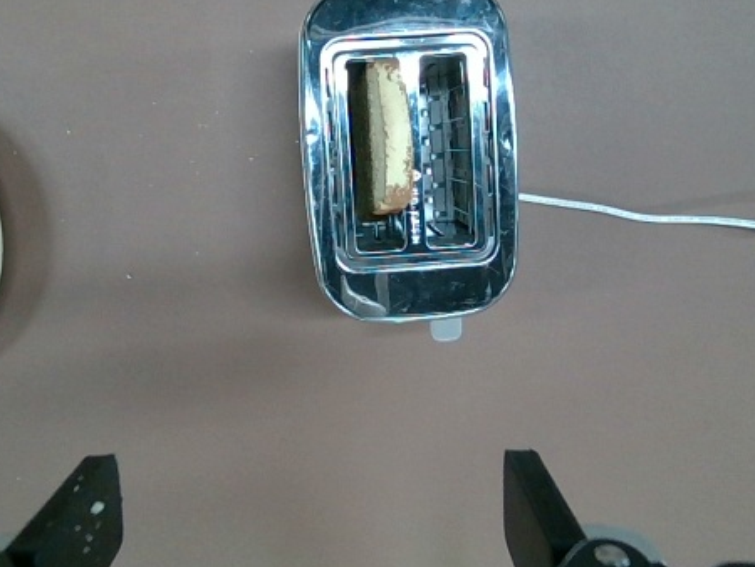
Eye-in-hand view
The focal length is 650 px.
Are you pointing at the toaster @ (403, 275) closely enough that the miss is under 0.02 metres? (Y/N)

N

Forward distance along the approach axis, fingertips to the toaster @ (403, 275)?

0.316 metres

